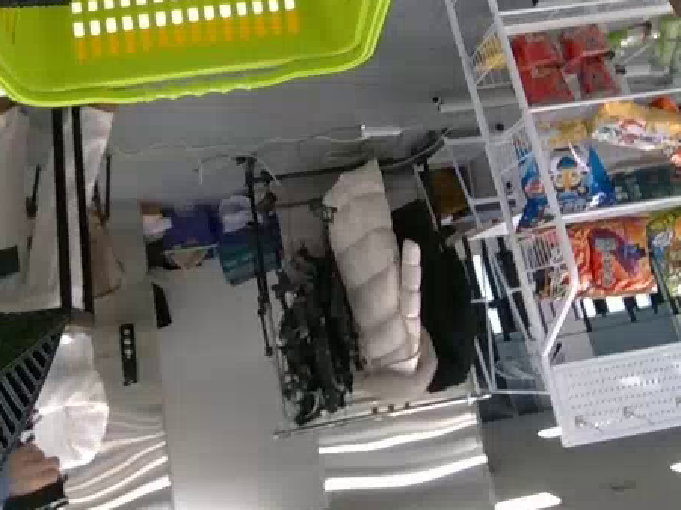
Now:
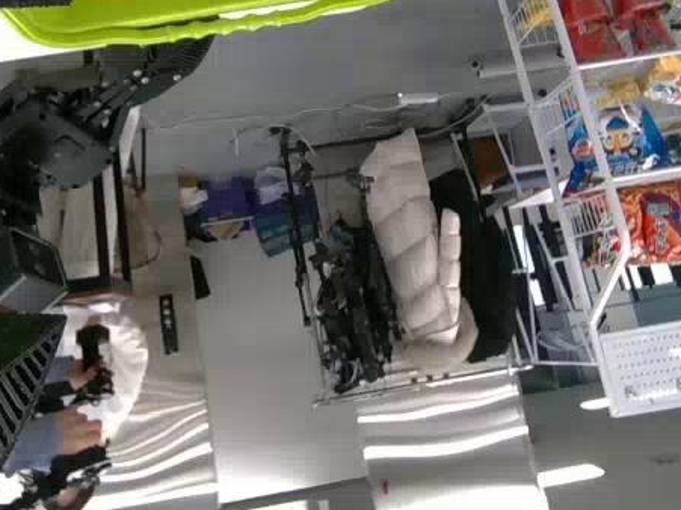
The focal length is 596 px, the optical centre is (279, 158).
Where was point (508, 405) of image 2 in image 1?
[467, 434]
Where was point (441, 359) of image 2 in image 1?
[402, 389]
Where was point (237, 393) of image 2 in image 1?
[198, 424]
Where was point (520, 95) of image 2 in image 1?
[478, 131]
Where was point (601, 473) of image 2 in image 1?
[558, 501]
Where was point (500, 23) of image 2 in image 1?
[458, 64]
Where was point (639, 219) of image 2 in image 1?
[587, 254]
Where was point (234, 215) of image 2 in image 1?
[198, 243]
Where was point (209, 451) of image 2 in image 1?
[166, 486]
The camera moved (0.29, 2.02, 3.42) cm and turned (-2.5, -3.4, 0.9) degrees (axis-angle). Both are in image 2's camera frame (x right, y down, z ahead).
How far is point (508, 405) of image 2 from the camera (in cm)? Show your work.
In image 1: (467, 434)
Lens distortion: small
Corrected for the turn = (467, 434) rotated by (2.5, 3.4, -0.9) degrees = (507, 405)
Shift in x = 507 - 508 = -1 px, too small to triangulate
Estimated depth ≈ 358.0 cm
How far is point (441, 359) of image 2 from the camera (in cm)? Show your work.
In image 1: (402, 389)
Lens distortion: small
Corrected for the turn = (402, 389) rotated by (2.5, 3.4, -0.9) degrees = (441, 360)
Shift in y = 360 - 359 = 1 px, too small to triangulate
Estimated depth ≈ 323.9 cm
